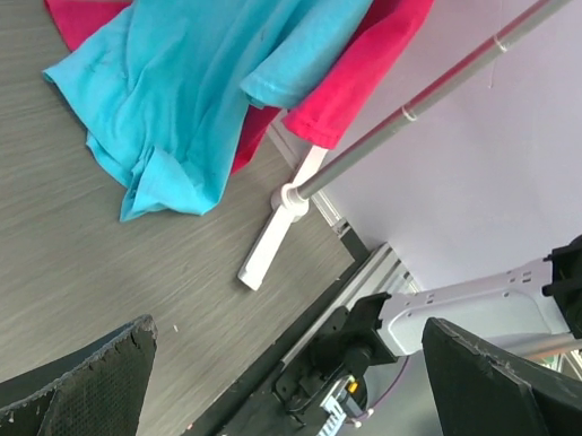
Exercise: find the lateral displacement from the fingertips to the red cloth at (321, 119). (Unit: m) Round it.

0.02 metres right.

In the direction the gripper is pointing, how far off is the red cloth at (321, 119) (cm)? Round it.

28 centimetres.

